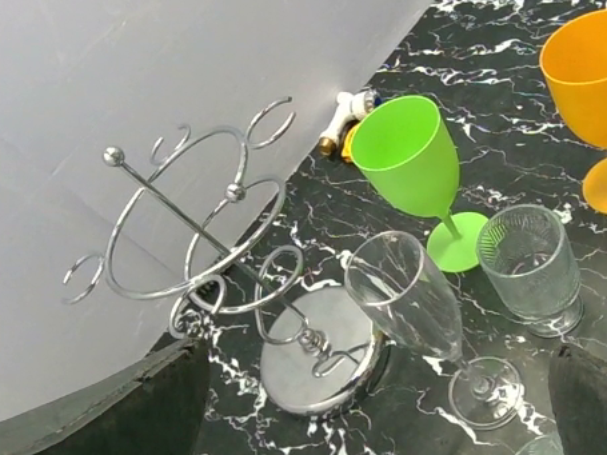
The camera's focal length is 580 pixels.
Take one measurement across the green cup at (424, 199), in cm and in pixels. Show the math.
Physical size ≈ 18.3 cm
Opposite edges: (383, 104), (455, 271)
Size in the image = √((455 − 383)² + (271 − 104)²) = 182 px
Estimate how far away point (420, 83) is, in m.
0.78
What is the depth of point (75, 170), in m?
0.61
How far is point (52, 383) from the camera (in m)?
0.67
